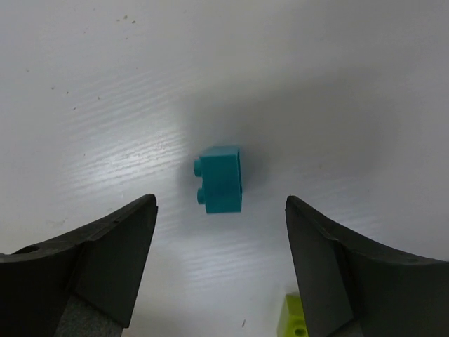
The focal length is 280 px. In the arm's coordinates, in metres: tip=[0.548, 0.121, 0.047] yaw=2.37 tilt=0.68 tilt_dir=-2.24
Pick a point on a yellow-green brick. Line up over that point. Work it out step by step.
Yellow-green brick: pixel (294, 319)
Where the gripper would land: (219, 201)
Offset right in the image ≈ 0.046 m
Offset up in the image ≈ -0.082 m
Image right, in the arm's axes = (cos(yaw), sin(yaw)) = (cos(2.37), sin(2.37)) = (-0.717, 0.697)
Image up, in the arm's axes = (-sin(yaw), cos(yaw)) = (-0.697, -0.717)
Move = offset right × image right + offset up × image up = 0.046 × (-0.717, 0.697) + (-0.082) × (-0.697, -0.717) = (0.024, 0.091) m
Target = tip + move = (0.548, 0.121) + (0.024, 0.091) = (0.572, 0.212) m
Length of the move = √(0.024² + 0.091²) = 0.094 m
Lined up already (within 0.02 m)? 0.094 ≥ 0.02, so no
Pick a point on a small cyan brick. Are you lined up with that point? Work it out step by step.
Small cyan brick: pixel (222, 188)
Where the gripper would land: (219, 201)
Offset right in the image ≈ 0.002 m
Offset up in the image ≈ 0.008 m
Image right, in the arm's axes = (cos(yaw), sin(yaw)) = (cos(2.37), sin(2.37)) = (-0.717, 0.697)
Image up, in the arm's axes = (-sin(yaw), cos(yaw)) = (-0.697, -0.717)
Move = offset right × image right + offset up × image up = 0.002 × (-0.717, 0.697) + 0.008 × (-0.697, -0.717) = (-0.007, -0.004) m
Target = tip + move = (0.548, 0.121) + (-0.007, -0.004) = (0.541, 0.117) m
Length of the move = √((-0.007)² + (-0.004)²) = 0.008 m
Lined up (within 0.02 m)? 0.008 < 0.02, so yes
